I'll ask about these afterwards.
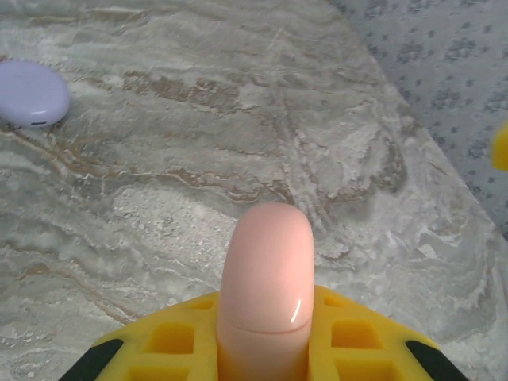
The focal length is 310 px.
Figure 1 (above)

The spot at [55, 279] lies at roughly 184 millimetres from the camera.
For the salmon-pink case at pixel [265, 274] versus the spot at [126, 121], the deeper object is the spot at [126, 121].
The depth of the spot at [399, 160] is 459 millimetres.
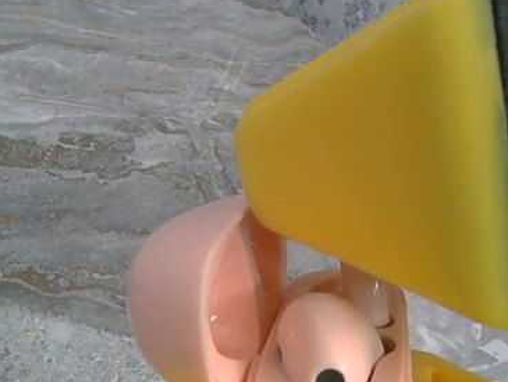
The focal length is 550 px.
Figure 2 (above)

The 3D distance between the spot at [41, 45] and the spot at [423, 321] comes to 351 millimetres.
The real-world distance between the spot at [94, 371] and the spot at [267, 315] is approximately 211 millimetres.
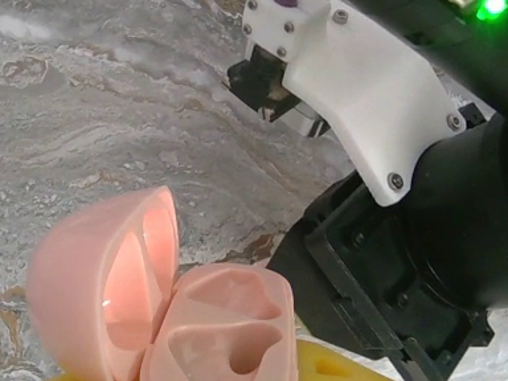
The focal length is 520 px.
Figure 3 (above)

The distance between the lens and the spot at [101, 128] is 253 millimetres.
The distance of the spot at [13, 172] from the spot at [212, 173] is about 96 millimetres.
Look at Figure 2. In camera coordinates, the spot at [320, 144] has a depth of 61 millimetres.
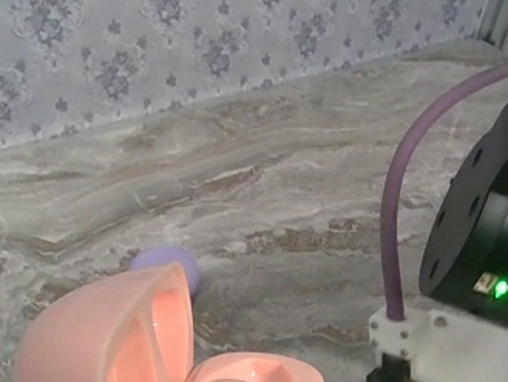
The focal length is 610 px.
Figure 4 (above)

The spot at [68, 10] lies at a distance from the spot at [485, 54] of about 514 millimetres.
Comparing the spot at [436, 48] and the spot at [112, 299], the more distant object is the spot at [436, 48].
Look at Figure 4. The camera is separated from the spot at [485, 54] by 787 millimetres.
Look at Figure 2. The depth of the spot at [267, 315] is 79 millimetres.
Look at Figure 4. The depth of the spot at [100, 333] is 64 millimetres.
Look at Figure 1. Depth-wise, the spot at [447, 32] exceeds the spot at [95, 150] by 325 millimetres.
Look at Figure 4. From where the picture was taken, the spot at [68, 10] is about 534 millimetres away.
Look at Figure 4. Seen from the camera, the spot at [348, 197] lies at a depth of 525 millimetres.
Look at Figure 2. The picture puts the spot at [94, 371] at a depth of 264 millimetres.
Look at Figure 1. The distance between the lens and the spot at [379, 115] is 491 millimetres.
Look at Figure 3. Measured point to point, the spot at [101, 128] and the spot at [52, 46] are 52 millimetres apart.
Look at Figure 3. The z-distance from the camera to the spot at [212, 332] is 76 millimetres.
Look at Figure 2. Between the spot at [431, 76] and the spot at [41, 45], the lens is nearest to the spot at [431, 76].
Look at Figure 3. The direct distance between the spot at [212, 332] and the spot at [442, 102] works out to 141 millimetres.
